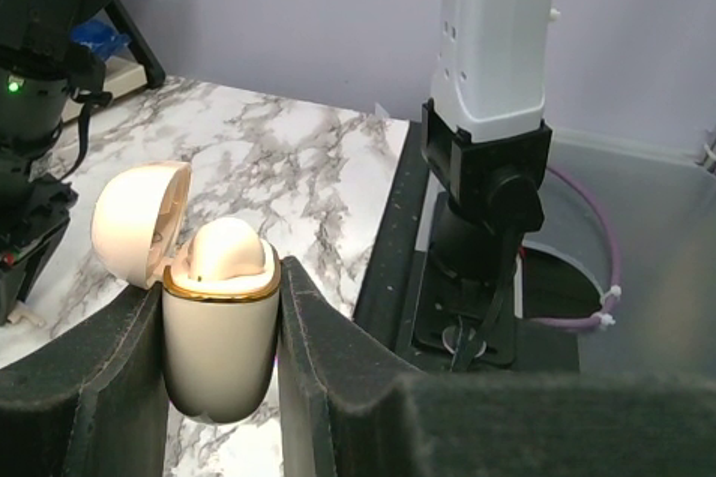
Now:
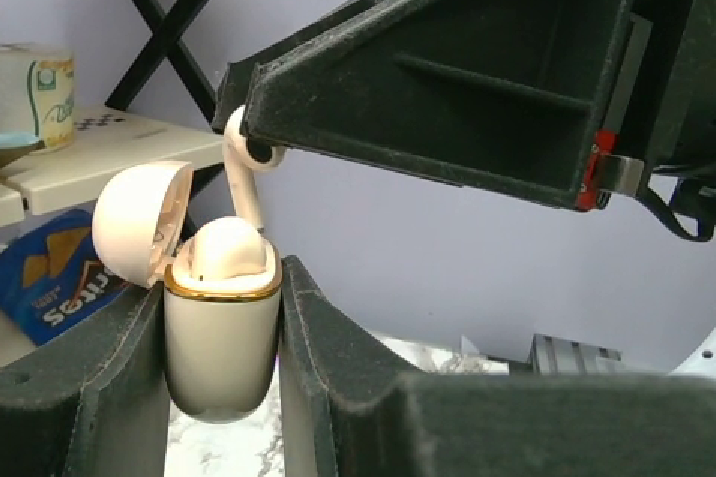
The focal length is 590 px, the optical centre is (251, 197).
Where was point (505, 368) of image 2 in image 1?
[406, 124]
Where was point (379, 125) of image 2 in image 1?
out of view
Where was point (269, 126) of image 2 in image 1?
moved
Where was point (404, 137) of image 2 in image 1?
out of view
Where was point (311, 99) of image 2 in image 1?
out of view
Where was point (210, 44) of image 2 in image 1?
out of view
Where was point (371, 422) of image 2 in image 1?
on the gripper
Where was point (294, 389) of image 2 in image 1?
on the gripper
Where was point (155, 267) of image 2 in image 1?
moved
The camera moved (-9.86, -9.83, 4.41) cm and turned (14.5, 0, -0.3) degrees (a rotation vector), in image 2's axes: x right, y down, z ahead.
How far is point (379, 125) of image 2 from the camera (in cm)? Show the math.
In image 1: out of view, so can't triangulate
Depth ≈ 13.0 cm
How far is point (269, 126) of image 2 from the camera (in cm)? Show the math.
In image 1: it moved, so can't triangulate
Depth ≈ 12.3 cm
